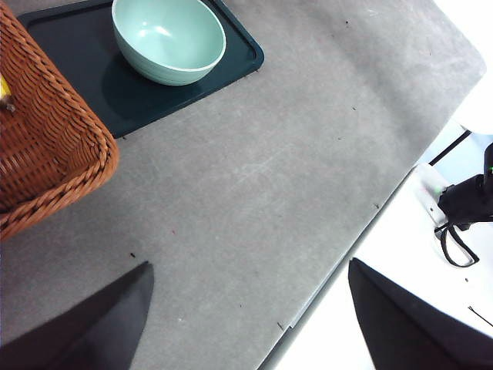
What's the distance from the claw tips to the basket @ (45, 154)?
(a) 420 mm
(b) 272 mm
b

distance from fingertips to the bowl @ (166, 38)?
(a) 76 mm
(b) 225 mm
(c) 131 mm
(d) 388 mm
d

